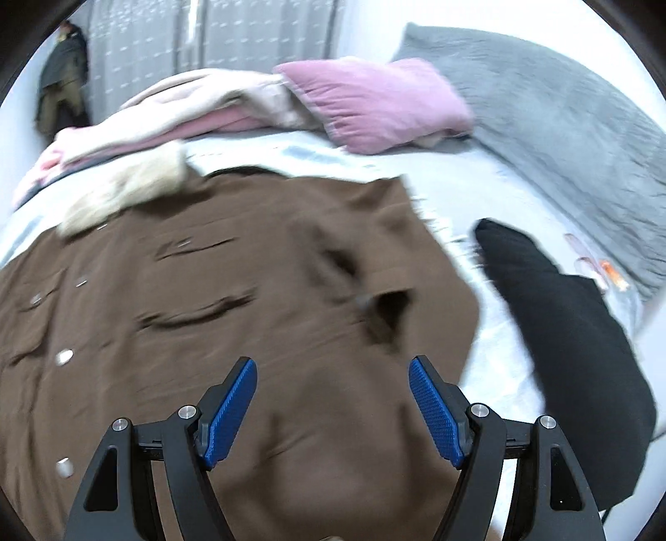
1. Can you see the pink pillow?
Yes
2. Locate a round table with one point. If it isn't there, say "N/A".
N/A
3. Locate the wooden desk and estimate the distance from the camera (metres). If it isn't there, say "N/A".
N/A
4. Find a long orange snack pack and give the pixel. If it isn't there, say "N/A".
N/A
